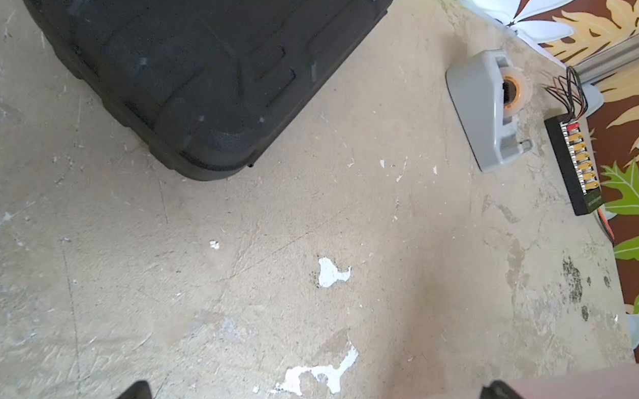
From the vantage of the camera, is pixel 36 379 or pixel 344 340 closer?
pixel 36 379

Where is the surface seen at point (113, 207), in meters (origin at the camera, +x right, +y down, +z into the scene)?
(-0.117, 0.005, 0.193)

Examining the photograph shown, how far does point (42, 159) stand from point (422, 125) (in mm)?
312

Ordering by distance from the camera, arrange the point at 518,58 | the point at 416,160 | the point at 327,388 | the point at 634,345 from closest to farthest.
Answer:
the point at 327,388, the point at 416,160, the point at 518,58, the point at 634,345

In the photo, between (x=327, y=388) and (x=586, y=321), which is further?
(x=586, y=321)

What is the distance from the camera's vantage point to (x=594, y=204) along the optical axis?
0.502 metres

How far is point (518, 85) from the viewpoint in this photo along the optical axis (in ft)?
1.192

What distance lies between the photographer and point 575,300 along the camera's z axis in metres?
0.445

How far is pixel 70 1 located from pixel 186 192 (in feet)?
0.342

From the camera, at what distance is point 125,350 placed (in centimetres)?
18.2

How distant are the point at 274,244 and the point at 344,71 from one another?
0.543 feet

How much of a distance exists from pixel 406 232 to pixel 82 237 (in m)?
0.243

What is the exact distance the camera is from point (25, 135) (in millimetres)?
180

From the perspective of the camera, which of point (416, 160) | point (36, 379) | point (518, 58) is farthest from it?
point (518, 58)

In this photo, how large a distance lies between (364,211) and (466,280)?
13.6 centimetres

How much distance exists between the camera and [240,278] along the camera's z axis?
22.2 cm

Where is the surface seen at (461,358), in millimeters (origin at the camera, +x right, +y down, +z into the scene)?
(132, 139, 313)

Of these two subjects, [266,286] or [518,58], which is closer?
[266,286]

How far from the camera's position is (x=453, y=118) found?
38.9 cm

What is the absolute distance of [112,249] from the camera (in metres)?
0.189

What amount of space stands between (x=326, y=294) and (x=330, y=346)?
35 mm

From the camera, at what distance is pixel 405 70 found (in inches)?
14.20

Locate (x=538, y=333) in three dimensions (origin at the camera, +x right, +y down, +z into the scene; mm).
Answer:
(251, 144, 386)
